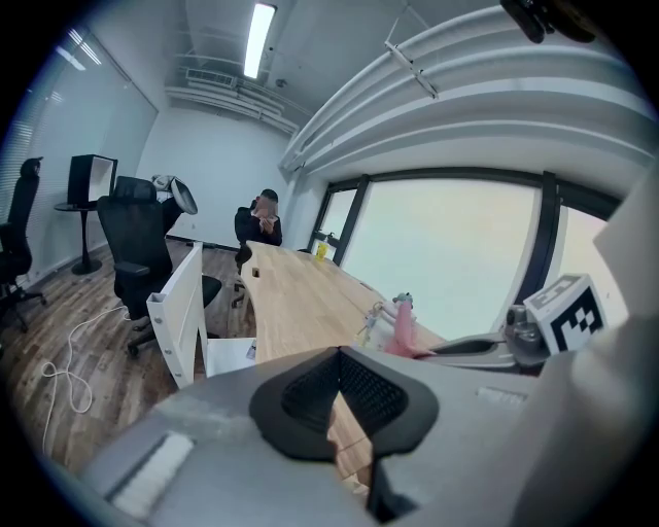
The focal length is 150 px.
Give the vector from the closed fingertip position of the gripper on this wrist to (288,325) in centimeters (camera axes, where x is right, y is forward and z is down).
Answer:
(-12.7, 27.8, 10.0)

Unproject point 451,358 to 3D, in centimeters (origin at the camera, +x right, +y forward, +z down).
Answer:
(11.7, 12.0, 9.1)

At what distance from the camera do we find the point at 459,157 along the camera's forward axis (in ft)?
2.379

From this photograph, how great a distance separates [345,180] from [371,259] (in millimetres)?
1258

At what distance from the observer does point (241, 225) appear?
126.6cm

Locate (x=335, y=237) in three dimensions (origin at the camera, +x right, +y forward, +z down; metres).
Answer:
(0.019, 2.094, -0.419)

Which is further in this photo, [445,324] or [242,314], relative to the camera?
[242,314]

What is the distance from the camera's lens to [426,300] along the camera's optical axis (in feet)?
3.297

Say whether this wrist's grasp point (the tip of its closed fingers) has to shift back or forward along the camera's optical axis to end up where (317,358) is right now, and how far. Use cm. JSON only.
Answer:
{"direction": "back", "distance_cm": 2.3}

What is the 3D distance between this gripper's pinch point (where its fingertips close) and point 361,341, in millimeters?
238

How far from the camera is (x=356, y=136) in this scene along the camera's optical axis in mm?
1263

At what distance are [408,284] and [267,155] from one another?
3.378m

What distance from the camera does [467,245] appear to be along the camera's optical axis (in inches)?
32.05

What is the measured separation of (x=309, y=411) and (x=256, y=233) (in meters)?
1.464

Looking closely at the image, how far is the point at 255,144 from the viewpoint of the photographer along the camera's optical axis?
2395mm

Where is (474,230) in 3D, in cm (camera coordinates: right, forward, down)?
(90.3, 78.5, -24.4)

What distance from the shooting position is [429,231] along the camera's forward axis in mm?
1050

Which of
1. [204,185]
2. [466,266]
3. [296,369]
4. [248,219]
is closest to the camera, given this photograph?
[296,369]

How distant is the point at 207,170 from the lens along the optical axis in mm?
2149

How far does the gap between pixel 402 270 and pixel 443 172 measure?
840 millimetres

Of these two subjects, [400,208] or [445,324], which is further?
[400,208]

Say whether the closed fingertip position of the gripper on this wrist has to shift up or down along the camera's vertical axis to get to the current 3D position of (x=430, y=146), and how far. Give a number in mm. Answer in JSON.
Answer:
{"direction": "up", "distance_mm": 855}

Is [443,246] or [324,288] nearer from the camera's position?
[324,288]

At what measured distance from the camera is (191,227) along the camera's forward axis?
2355 mm

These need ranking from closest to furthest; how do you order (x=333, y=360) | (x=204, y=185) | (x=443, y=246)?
(x=333, y=360)
(x=443, y=246)
(x=204, y=185)

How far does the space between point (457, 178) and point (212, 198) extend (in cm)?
363.6

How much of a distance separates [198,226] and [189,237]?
0.274 m
